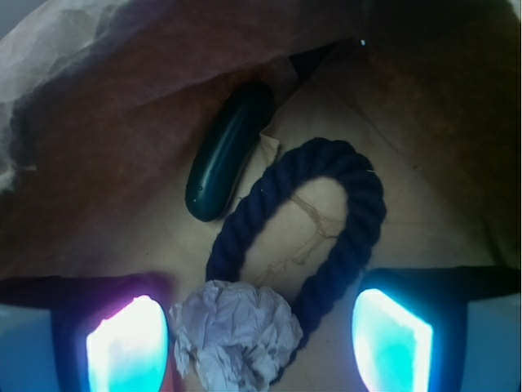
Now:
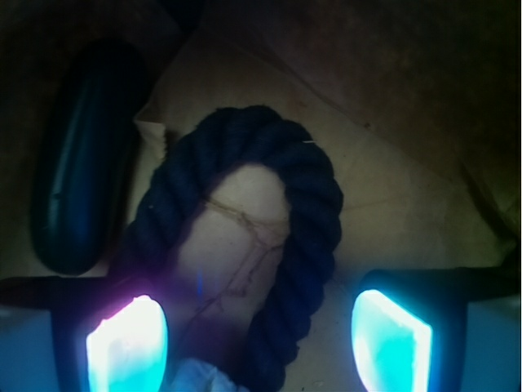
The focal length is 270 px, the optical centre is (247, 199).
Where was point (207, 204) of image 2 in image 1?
[292, 197]
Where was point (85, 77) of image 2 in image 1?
[238, 101]
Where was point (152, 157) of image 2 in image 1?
[264, 157]
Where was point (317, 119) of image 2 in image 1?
[380, 156]
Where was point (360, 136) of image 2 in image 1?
[408, 174]
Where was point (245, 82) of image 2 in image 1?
[334, 121]
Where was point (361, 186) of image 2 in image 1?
[402, 209]
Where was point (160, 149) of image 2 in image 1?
[272, 155]
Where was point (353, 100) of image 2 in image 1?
[409, 148]
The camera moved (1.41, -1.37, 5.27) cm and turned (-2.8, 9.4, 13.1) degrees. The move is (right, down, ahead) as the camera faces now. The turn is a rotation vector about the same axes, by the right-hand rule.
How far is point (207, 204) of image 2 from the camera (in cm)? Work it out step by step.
Match in image 1: (292, 197)
Lens distortion: small
Without the rotation = (292, 197) rotated by (2.8, -9.4, -13.1) degrees = (245, 179)
Parallax in x = 245 - 207 = 38 px
Pixels from centre = 245 - 247 = -2 px
Depth = (focal length * move right - pixels from centre * move ahead) / parallax = (270 * 1.41 - (-2) * 5.27) / 38 = (380.7 - (-10.54)) / 38 = 391.24 / 38 = 10.3 cm
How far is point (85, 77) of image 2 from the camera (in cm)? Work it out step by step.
Match in image 1: (238, 101)
Lens distortion: too large to triangulate
Depth: about 8.8 cm
